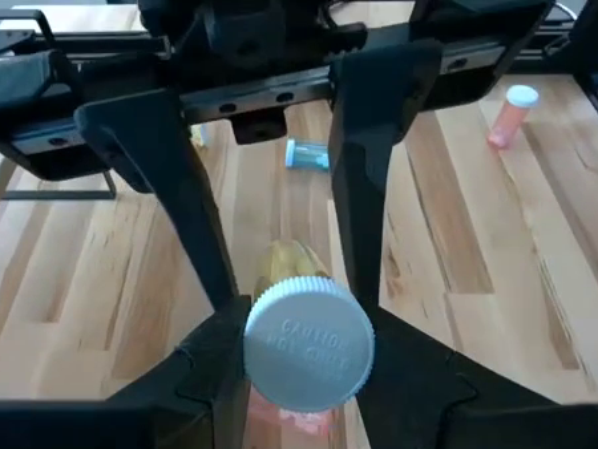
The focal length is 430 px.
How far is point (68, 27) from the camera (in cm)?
58.4
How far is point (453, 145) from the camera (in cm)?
45.1
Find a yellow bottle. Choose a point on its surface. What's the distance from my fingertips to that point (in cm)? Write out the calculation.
Where the fingertips would meet: pixel (307, 318), depth: about 11.0 cm
Yellow bottle: pixel (307, 348), depth: about 8.1 cm
Ahead = object depth - fingertip depth = 8.1 - 11.0 = -2.9 cm
Right of the fingertips: about -0.3 cm
Down from the fingertips: about 0.1 cm
Distance = sqrt(ahead^2 + right^2 + down^2) = sqrt((-2.9)^2 + (-0.3)^2 + 0.1^2) = 2.9 cm
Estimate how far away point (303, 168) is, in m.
0.44
